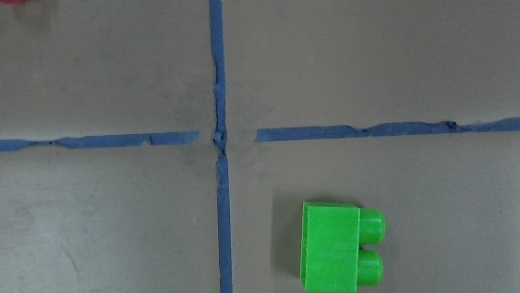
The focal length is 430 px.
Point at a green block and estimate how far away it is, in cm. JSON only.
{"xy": [340, 249], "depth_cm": 31.1}
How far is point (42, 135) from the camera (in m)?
0.352
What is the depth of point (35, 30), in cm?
34.7
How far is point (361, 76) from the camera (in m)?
0.331
